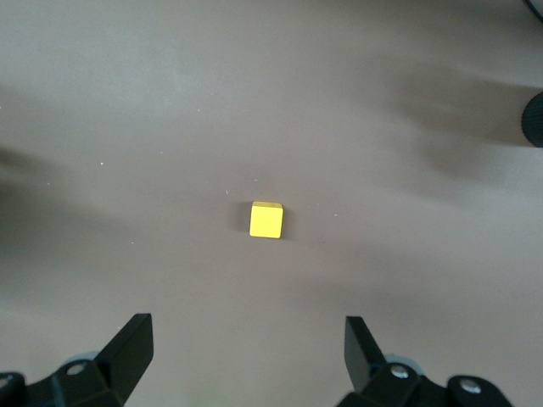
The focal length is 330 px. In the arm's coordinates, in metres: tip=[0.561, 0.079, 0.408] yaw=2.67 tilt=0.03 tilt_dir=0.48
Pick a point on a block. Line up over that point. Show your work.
Block: at (266, 214)
Where the gripper would land: (268, 211)
Gap right in the picture: about -0.002 m
Gap up in the picture: about -0.004 m
Picture right, in the arm's axes = (cos(yaw), sin(yaw)) = (cos(2.67), sin(2.67)) = (-0.891, 0.454)
Picture up, in the arm's axes = (-sin(yaw), cos(yaw)) = (-0.454, -0.891)
Move = gap right * picture right + gap up * picture up = -0.002 * (-0.891, 0.454) + (-0.004) * (-0.454, -0.891) = (0.004, 0.003) m
Target = tip + move = (0.561, 0.079) + (0.004, 0.003) = (0.565, 0.082) m
Distance to move = sqrt(0.004^2 + 0.003^2) = 0.005 m
Lined up already (within 0.02 m)? 0.005 < 0.02, so yes
